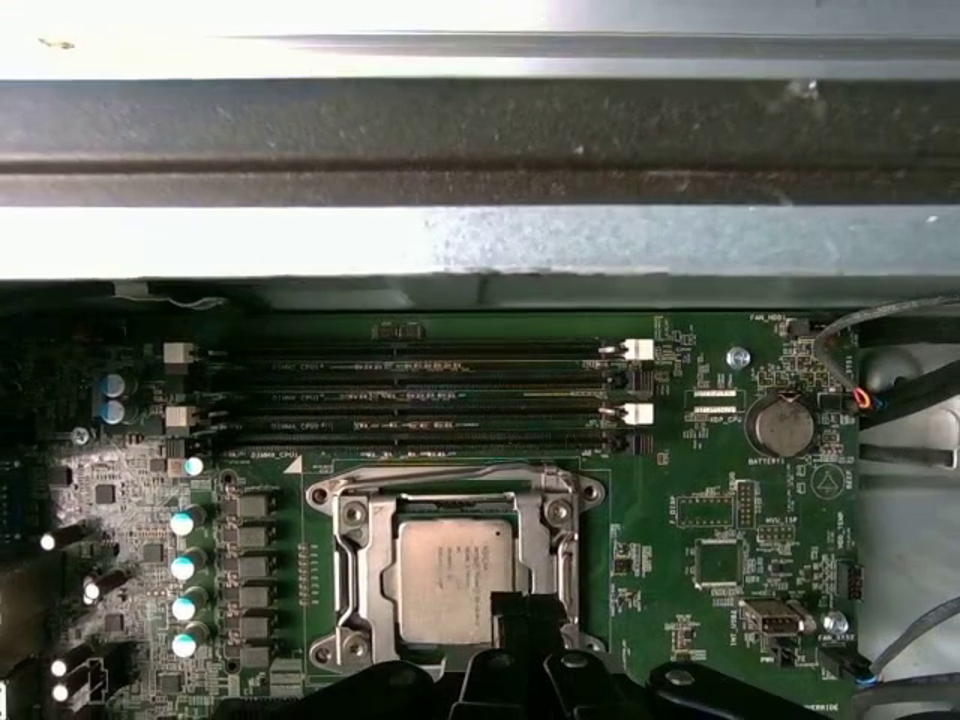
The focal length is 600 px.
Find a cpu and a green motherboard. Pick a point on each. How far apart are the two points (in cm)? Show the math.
Cpu: at (458, 578), depth ≈ 19.9 cm
Green motherboard: at (705, 518), depth ≈ 20.8 cm
Gap in the image plane ≈ 8.9 cm
Depth gap = 20.8 - 19.9 = 0.9 cm
Total distance = sqrt(gap in the image plane^2 + depth gap^2) = sqrt(8.9^2 + 0.9^2) = 8.9 cm
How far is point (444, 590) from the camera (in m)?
0.199
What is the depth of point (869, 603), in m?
0.224
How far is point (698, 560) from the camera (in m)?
0.208
